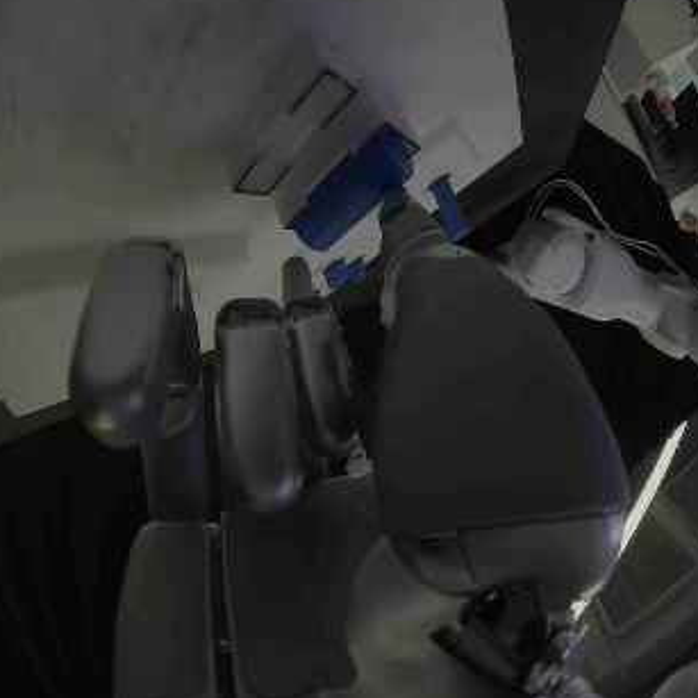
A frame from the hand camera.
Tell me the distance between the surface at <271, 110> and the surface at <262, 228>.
0.089 metres

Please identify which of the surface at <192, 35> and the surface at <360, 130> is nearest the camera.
The surface at <192, 35>

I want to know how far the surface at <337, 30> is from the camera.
0.080 metres

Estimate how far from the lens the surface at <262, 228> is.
0.178 metres

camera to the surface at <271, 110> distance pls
0.092 metres

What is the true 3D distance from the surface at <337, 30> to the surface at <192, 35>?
0.048 metres

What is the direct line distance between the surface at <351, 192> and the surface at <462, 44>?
0.080 metres

